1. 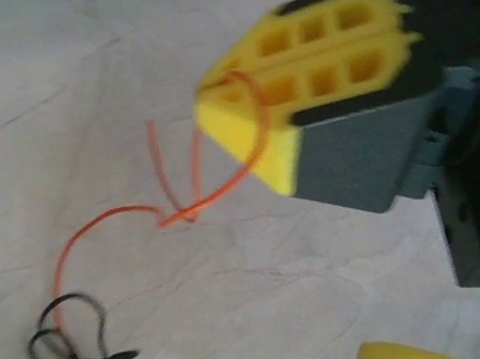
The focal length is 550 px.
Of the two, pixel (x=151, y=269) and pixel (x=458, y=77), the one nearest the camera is pixel (x=458, y=77).
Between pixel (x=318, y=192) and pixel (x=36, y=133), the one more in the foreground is pixel (x=318, y=192).
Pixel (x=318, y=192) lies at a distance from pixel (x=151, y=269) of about 9.5 cm.
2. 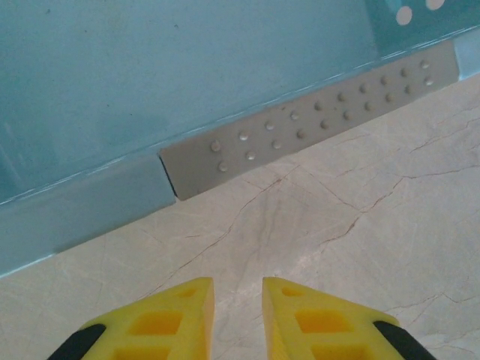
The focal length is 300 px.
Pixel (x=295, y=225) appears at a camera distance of 15.9 cm.
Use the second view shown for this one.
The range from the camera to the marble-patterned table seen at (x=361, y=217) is 17.1 cm.
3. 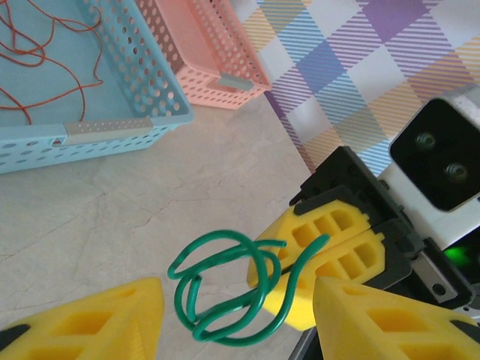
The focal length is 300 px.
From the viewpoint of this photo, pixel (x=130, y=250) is 29.1 cm away.
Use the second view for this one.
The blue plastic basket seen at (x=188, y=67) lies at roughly 13.4 cm from the camera.
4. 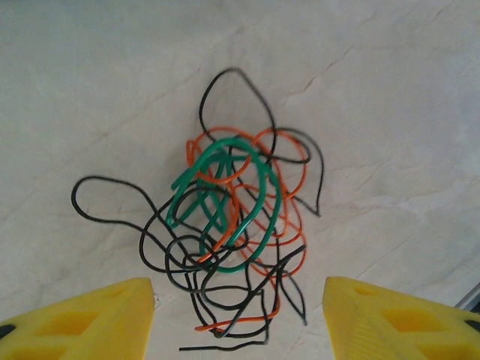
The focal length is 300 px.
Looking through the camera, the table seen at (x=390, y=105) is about 21.7 cm away.
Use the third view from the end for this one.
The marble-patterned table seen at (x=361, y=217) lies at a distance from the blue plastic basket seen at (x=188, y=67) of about 12.5 cm.
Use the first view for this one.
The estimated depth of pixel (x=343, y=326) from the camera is 31.4 cm.
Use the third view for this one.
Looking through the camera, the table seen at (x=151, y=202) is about 33.4 cm away.
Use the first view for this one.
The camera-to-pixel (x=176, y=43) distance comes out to 26.4 cm.
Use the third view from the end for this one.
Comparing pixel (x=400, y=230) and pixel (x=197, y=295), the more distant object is pixel (x=400, y=230).
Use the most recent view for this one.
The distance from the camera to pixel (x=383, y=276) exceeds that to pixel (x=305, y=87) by 4.0 cm.
